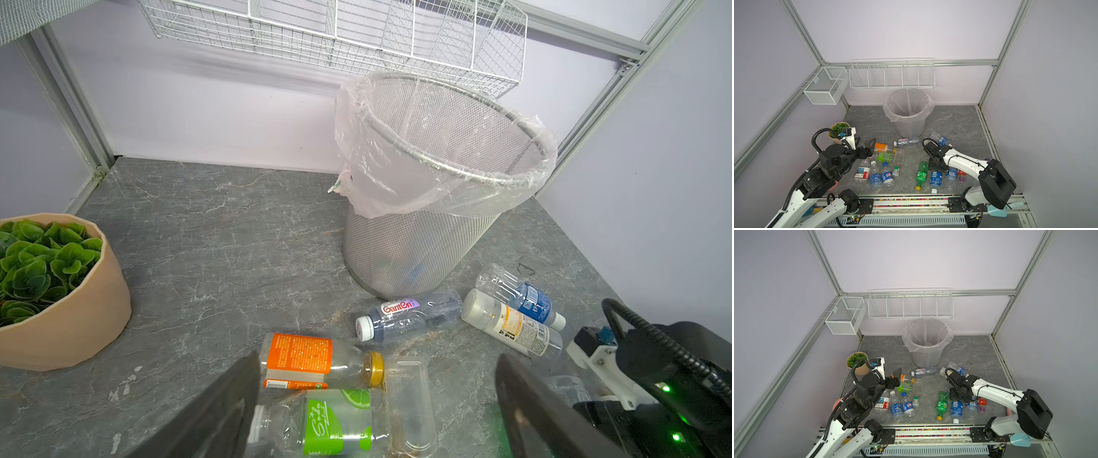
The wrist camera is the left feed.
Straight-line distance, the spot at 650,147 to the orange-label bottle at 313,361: 88.9 centimetres.
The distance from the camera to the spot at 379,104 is 40.4 centimetres.
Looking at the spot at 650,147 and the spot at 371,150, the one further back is the spot at 650,147.
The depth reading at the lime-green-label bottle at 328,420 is 28.2 centimetres.
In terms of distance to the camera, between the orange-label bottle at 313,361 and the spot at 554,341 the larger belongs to the spot at 554,341.
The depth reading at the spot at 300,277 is 45.2 centimetres.
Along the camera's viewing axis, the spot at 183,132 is 55.3 centimetres out.
